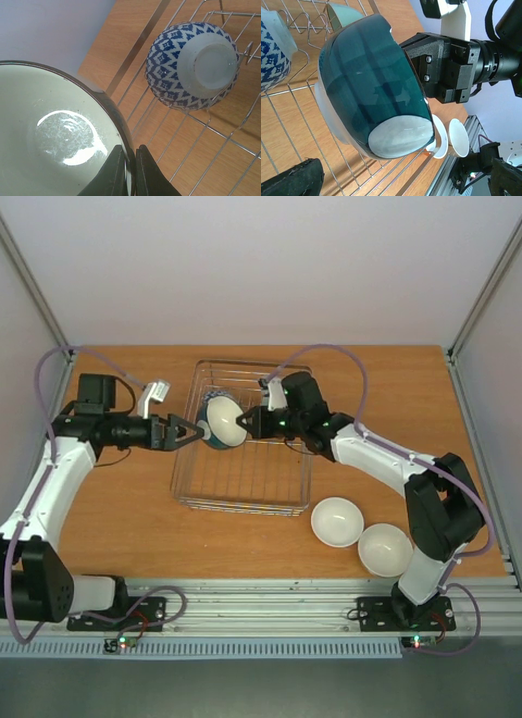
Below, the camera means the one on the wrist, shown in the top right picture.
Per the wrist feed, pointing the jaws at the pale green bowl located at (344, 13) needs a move up.
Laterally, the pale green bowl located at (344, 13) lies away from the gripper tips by 9.5 cm to the left.
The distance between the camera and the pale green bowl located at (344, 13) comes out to 26.6 cm.
